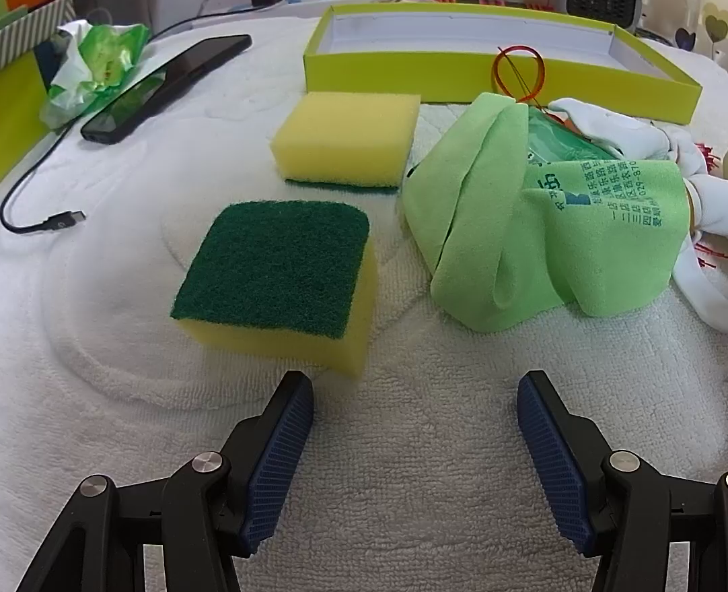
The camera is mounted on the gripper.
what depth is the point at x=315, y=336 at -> 4.3 in
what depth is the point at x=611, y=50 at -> 11.7 in
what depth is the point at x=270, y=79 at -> 10.9 in
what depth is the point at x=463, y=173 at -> 5.3 in
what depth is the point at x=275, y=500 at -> 3.3 in
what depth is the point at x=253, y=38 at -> 13.5 in
